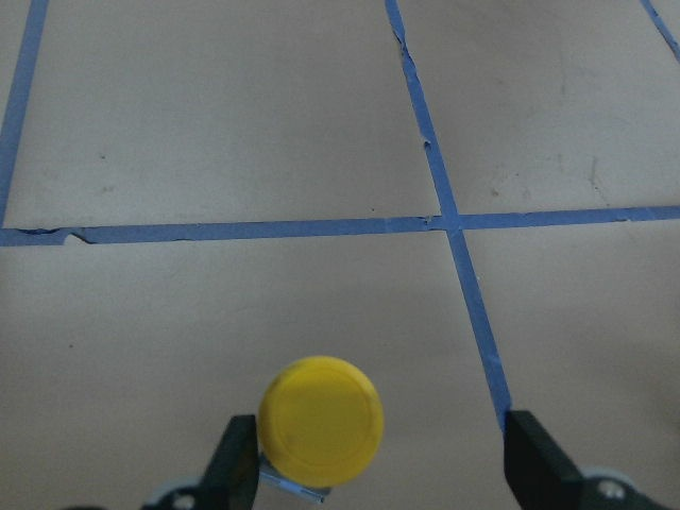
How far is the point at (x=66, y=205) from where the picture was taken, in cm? I'd estimate 25.7 centimetres.
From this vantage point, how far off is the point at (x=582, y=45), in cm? Estimated at 39.0 centimetres.
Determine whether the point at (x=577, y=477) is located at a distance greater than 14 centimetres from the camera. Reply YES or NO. NO
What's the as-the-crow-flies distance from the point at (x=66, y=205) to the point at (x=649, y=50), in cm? Best guess: 44.5 centimetres.
